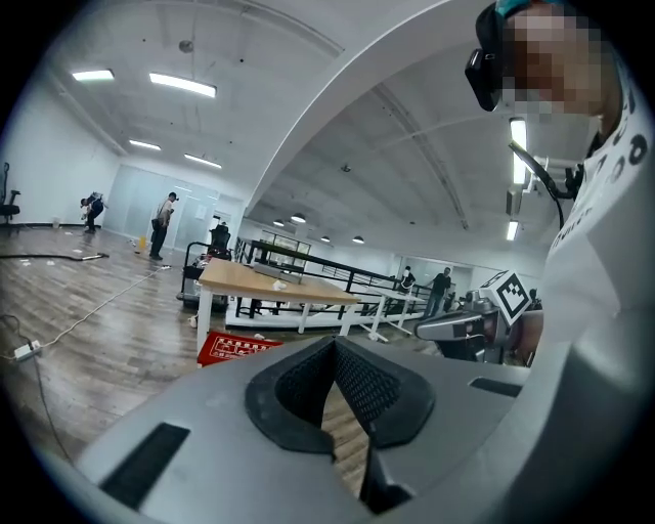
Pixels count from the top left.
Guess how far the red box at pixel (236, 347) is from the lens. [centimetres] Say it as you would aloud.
Fifty-six centimetres.
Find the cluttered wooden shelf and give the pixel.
Not in the image.
